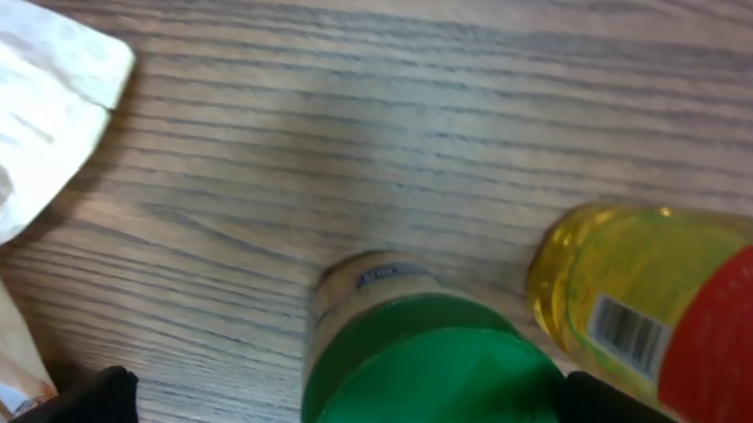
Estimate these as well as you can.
Q1. Estimate how far from the lens the label seen at (723, 361) is.
A. 61 mm B. 131 mm C. 41 mm D. 89 mm
A1. D

Q2. Relative to the gripper's current aim, how far over and up or down is the label seen at (723, 361)?
A. left: 77 mm, up: 10 mm B. right: 77 mm, up: 10 mm
A2. B

